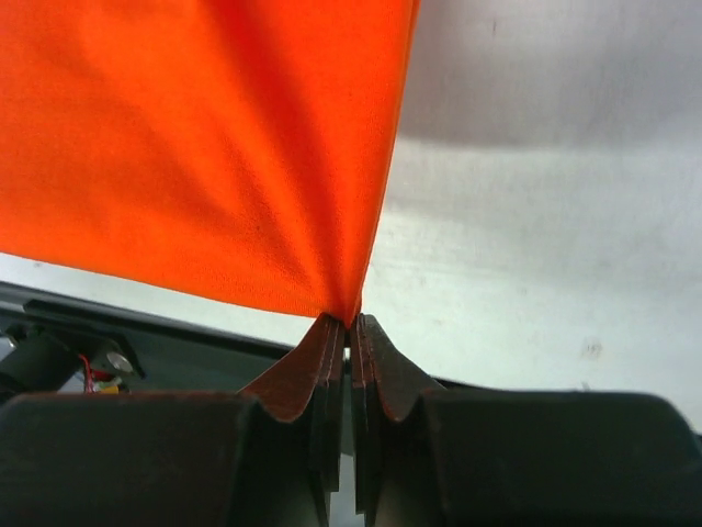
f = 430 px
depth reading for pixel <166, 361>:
42.6 centimetres
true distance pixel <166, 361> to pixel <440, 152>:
35.3 centimetres
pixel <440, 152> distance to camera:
19.7 centimetres
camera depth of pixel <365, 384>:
8.3 centimetres
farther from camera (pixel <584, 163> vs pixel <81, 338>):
Pixel <81, 338>
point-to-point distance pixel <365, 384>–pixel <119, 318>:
39.0 centimetres
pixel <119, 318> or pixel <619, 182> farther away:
Pixel <119, 318>
